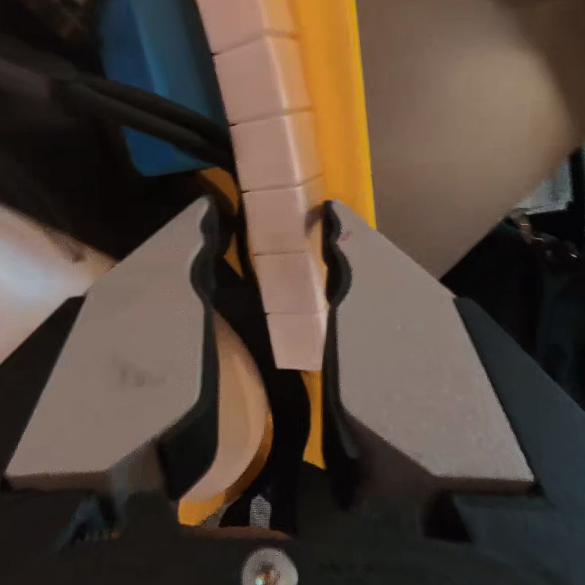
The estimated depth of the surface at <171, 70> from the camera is 0.123 m.
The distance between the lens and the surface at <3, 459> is 0.066 m.
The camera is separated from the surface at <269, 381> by 0.185 m.
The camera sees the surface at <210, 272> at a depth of 0.113 m.
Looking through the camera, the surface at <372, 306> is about 0.093 m away.
